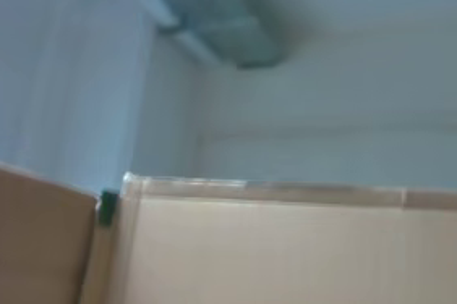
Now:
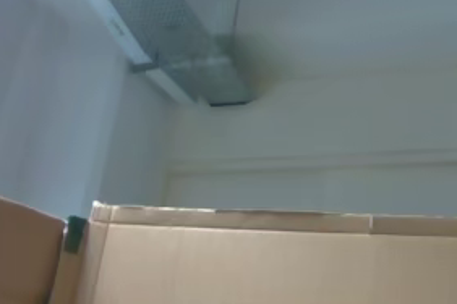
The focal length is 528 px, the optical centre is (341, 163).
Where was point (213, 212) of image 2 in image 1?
[243, 186]
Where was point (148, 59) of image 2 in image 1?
[175, 21]
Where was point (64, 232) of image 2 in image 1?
[96, 207]
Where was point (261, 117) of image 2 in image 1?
[291, 78]
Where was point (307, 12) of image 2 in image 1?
out of view
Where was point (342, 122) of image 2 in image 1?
[373, 82]
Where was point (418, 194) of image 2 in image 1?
[451, 156]
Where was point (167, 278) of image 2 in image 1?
[199, 253]
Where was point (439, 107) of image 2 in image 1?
out of view
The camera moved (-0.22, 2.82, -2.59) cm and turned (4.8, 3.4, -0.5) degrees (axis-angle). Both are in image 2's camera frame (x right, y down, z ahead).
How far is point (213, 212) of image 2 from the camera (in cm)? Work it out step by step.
Same point in image 1: (243, 186)
Lens distortion: small
Without the rotation = (243, 186) rotated by (-4.8, -3.4, 0.5) degrees = (209, 230)
Parallax in y = 230 - 212 = 18 px
Pixels from centre = 230 - 163 = 67 px
Depth = (focal length * move down - pixels from centre * move ahead) / parallax = (528 * 2.82 - 67 * (-2.59)) / 18 = (1488.96 - (-173.53)) / 18 = 1662.49 / 18 = 92.4 cm
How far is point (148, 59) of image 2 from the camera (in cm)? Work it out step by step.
Same point in image 1: (175, 21)
Lens distortion: small
Without the rotation = (175, 21) rotated by (-4.8, -3.4, 0.5) degrees = (144, 64)
Parallax in y = 64 - 59 = 5 px, too small to triangulate
Depth ~ 258.8 cm
